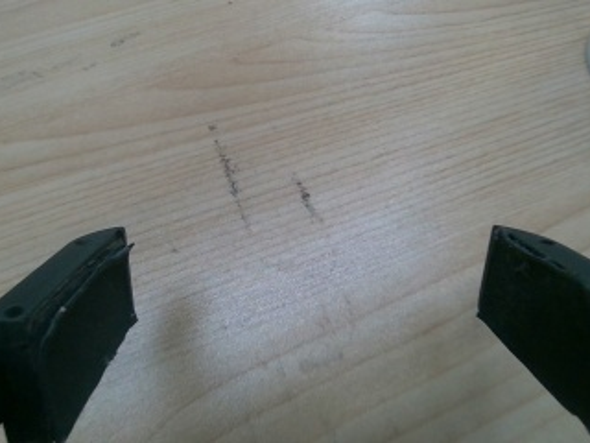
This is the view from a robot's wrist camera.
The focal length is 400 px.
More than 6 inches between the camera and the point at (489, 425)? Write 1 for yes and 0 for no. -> 0
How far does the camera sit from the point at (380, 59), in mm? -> Its depth is about 155 millimeters.
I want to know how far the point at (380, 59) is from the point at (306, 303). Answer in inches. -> ~3.8 inches
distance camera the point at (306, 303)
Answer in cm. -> Its depth is about 11.9 centimeters.
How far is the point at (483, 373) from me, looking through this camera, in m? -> 0.115 meters or so.
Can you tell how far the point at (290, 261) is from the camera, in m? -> Close to 0.124 meters.
